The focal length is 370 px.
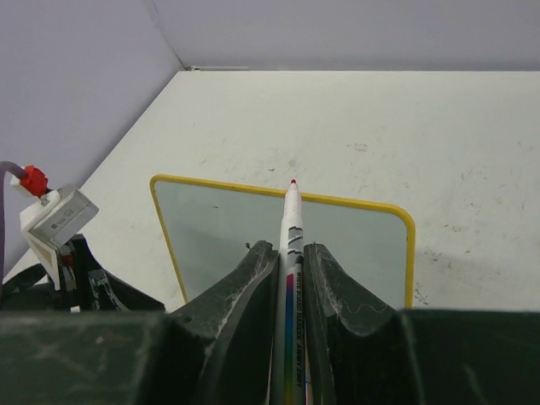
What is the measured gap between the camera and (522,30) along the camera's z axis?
55.1 cm

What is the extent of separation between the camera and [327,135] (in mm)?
664

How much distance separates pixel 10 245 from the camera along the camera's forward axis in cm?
77.8

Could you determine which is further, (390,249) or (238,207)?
(238,207)

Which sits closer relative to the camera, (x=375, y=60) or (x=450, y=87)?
(x=450, y=87)

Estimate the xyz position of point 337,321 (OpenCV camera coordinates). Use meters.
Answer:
(0.012, 0.021, 0.066)

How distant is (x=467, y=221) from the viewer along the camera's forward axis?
47.1 cm

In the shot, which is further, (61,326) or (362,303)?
(362,303)

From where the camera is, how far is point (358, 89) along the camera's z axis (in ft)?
2.330

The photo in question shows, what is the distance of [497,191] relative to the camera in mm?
480

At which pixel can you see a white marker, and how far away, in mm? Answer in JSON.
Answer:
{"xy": [292, 222], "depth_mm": 158}

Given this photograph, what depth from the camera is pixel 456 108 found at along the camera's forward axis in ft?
1.941

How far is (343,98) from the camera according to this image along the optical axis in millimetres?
711

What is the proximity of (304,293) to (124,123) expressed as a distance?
3.050 ft

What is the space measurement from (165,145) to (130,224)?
208 millimetres

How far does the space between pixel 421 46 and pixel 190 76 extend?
590 mm

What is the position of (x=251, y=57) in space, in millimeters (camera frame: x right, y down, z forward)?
(-44, -349, 896)

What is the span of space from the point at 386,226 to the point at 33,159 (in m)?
0.755
